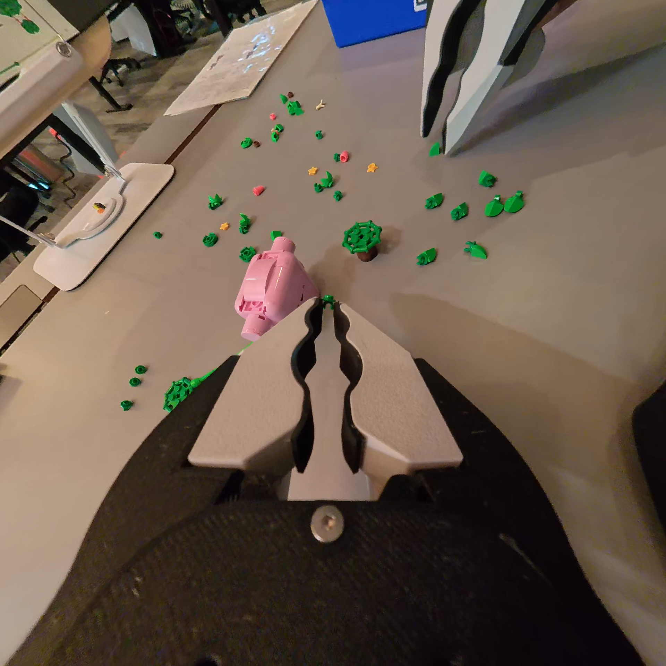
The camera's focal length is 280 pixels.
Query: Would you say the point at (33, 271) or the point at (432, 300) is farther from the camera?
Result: the point at (33, 271)
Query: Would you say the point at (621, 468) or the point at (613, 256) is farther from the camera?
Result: the point at (613, 256)
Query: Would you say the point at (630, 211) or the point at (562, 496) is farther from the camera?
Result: the point at (630, 211)
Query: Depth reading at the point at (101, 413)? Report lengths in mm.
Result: approx. 242mm
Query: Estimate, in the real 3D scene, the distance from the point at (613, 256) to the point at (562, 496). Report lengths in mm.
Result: approx. 134mm
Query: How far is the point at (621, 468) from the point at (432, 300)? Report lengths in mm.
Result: approx. 118mm
